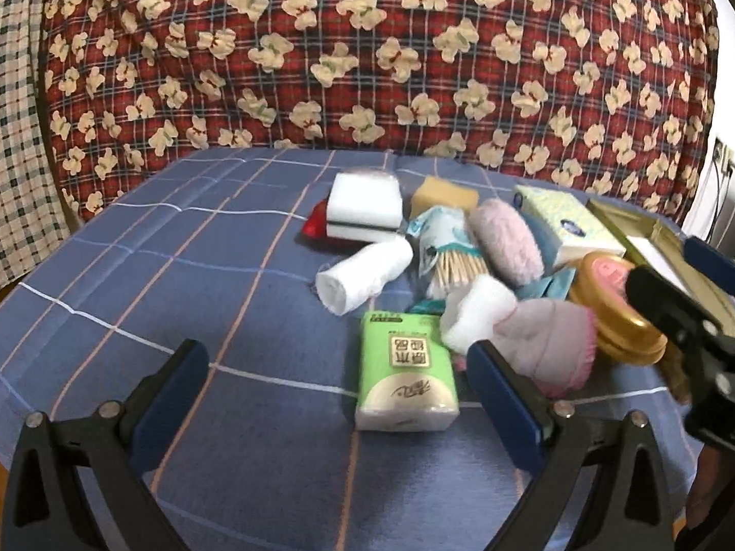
1. Before I do anything, I need to know how wide the white cloth roll at (360, 276) is.
Options: 3.1 cm | 0.4 cm | 0.8 cm | 1.6 cm
3.1 cm
2. Out of the pink puff at (499, 228) and the green tissue pack at (406, 378), which one is the farther away?
Options: the pink puff | the green tissue pack
the pink puff
3. Of the white cloth roll at (360, 276) and the blue checked cloth at (269, 479), which is a longer way from the camera?
Options: the white cloth roll | the blue checked cloth
the white cloth roll
